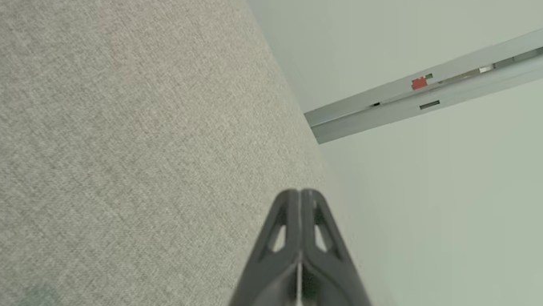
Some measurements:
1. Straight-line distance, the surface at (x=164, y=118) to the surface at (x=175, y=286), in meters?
About 0.091 m
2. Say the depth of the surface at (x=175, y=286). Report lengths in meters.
About 0.192 m
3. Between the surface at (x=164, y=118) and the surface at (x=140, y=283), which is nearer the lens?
The surface at (x=140, y=283)
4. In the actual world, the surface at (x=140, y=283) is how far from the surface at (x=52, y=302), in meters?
About 0.040 m
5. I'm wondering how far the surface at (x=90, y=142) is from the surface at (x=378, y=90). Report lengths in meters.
About 0.612 m
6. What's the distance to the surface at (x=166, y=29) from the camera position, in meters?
About 0.250 m
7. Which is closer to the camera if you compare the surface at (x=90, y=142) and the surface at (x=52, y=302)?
The surface at (x=52, y=302)
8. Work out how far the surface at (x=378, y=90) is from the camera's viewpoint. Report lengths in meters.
About 0.710 m
